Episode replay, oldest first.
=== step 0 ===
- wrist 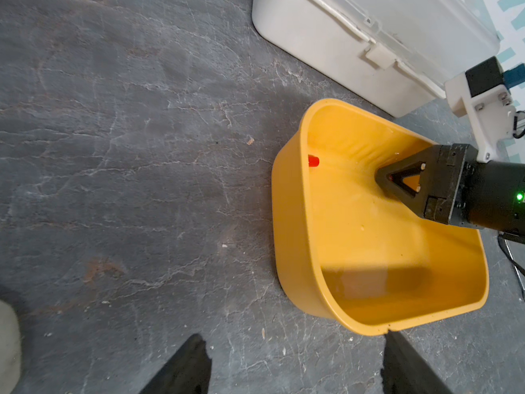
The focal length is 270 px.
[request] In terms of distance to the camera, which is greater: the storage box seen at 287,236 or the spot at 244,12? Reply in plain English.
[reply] Between the storage box seen at 287,236 and the spot at 244,12, the more distant from the lens is the spot at 244,12.
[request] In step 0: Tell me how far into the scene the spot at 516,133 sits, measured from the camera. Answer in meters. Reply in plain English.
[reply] Along the camera's viewing axis, the spot at 516,133 is 0.214 metres out.
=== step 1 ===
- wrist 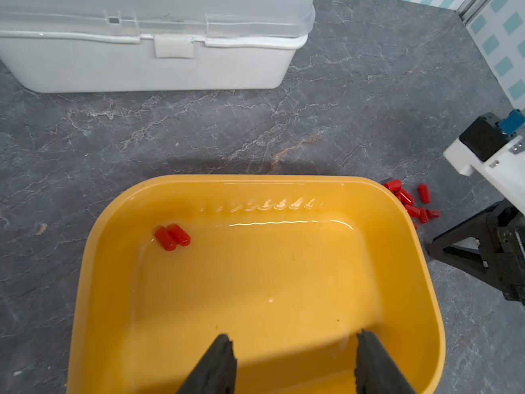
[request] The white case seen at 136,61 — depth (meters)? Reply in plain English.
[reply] From the lens, the white case seen at 136,61 is about 0.246 metres away.
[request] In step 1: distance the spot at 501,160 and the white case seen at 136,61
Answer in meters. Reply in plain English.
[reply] Straight-line distance, the spot at 501,160 to the white case seen at 136,61: 0.328 metres.
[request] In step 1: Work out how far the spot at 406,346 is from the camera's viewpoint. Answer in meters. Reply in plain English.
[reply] The spot at 406,346 sits 0.217 metres from the camera.
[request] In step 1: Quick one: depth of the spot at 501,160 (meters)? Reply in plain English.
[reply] Measured from the camera, the spot at 501,160 is 0.214 metres away.
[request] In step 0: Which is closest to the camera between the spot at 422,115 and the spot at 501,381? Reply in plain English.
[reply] Looking at the spot at 422,115 and the spot at 501,381, the camera sits closer to the spot at 501,381.
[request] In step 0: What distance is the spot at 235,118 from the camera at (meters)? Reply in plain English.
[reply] Looking through the camera, the spot at 235,118 is about 0.239 metres away.
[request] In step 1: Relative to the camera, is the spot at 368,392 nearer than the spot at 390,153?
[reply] Yes.
